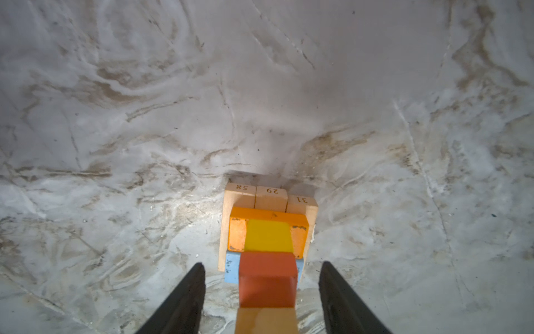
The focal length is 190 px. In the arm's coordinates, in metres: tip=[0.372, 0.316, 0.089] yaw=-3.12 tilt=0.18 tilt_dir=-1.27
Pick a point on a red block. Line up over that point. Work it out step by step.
Red block: at (267, 269)
Going straight down, the gripper lands at: (260, 273)
Error right in the image ≈ 0.004 m
Error up in the image ≈ 0.002 m
Image right, in the arm's axes = (cos(yaw), sin(yaw)) = (cos(-3.12), sin(-3.12)) = (-1.000, -0.022)
Image up, in the arm's axes = (-sin(yaw), cos(yaw)) = (0.022, -1.000)
Move = error right × image right + error up × image up = 0.004 × (-1.000, -0.022) + 0.002 × (0.022, -1.000) = (-0.004, -0.002) m
Target = tip + move = (0.372, 0.316) + (-0.004, -0.002) = (0.368, 0.314) m
Distance to move = √((-0.004)² + (-0.002)²) = 0.004 m
Lined up already (within 0.02 m)? 0.004 < 0.02, so yes
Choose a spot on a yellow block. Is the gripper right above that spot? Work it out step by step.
Yellow block: at (256, 320)
Going straight down, the gripper lands at: (260, 273)
Error right in the image ≈ -0.001 m
Error up in the image ≈ -0.017 m
Image right, in the arm's axes = (cos(yaw), sin(yaw)) = (cos(-3.12), sin(-3.12)) = (-1.000, -0.022)
Image up, in the arm's axes = (-sin(yaw), cos(yaw)) = (0.022, -1.000)
Move = error right × image right + error up × image up = -0.001 × (-1.000, -0.022) + (-0.017) × (0.022, -1.000) = (0.001, 0.017) m
Target = tip + move = (0.372, 0.316) + (0.001, 0.017) = (0.373, 0.333) m
Distance to move = √(0.001² + 0.017²) = 0.017 m
Lined up (within 0.02 m)? 0.017 < 0.02, so yes
